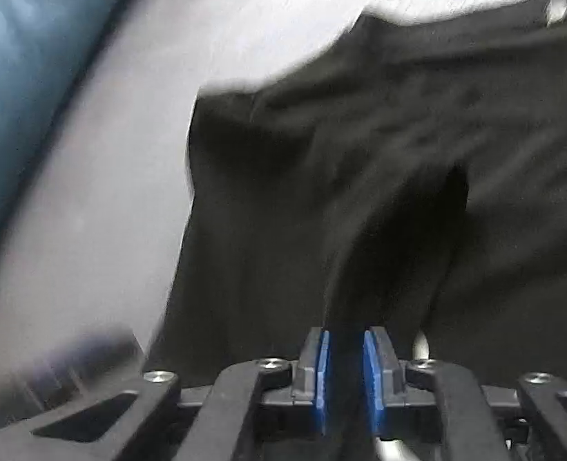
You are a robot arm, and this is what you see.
> what is distance of point (498,35) to the camera
21.6 cm
> what is distance of point (342,10) to the camera
30.4 cm
> what is distance of point (149,261) to the camera
32.0 cm
> what is distance of point (11,316) to the camera
41.4 cm
> what is distance of point (92,428) to the camera
7.8 cm
